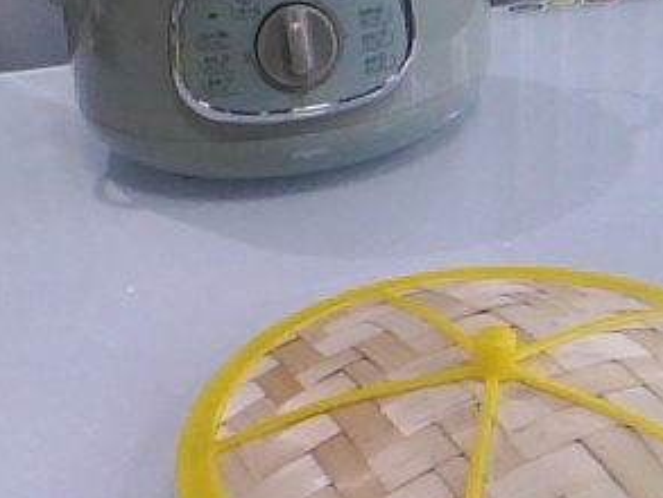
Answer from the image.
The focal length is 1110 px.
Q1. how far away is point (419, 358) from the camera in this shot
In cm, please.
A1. About 38.6cm.

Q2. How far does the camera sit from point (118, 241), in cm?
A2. Approximately 57.7cm.

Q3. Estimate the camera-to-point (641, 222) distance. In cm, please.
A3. Its depth is about 54.4cm.

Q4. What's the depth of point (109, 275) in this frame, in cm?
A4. 54.4cm.

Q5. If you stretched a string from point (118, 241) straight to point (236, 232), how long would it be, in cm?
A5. I get 6.2cm.

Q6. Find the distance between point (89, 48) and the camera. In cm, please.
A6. About 60.2cm from the camera.

